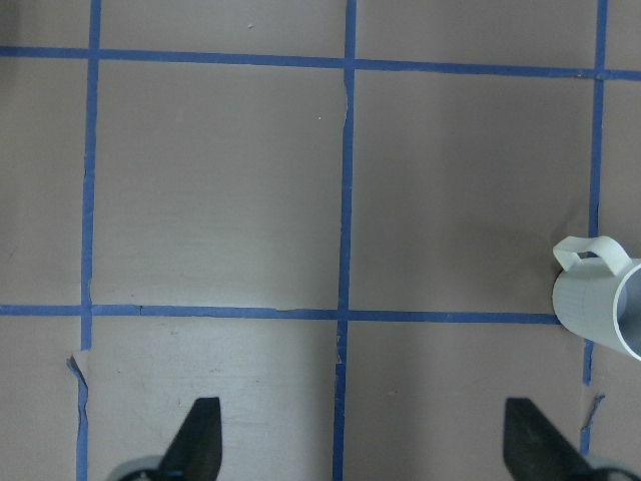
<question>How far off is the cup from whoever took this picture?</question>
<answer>about 381 millimeters</answer>
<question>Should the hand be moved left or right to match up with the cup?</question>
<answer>right</answer>
